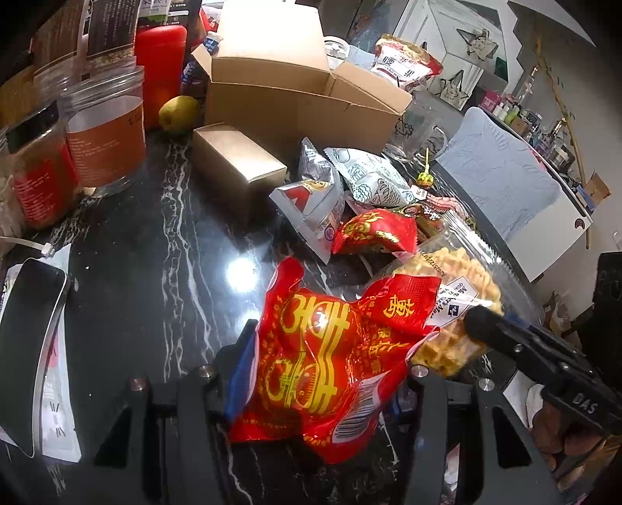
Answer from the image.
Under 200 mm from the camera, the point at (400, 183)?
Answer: no
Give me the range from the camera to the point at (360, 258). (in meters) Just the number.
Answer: 0.200
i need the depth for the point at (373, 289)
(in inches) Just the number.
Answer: 4.1
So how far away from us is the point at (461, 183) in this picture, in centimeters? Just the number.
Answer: 65.6
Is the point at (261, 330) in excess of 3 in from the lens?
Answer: yes
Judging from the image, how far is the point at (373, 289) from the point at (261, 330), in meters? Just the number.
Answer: 0.054
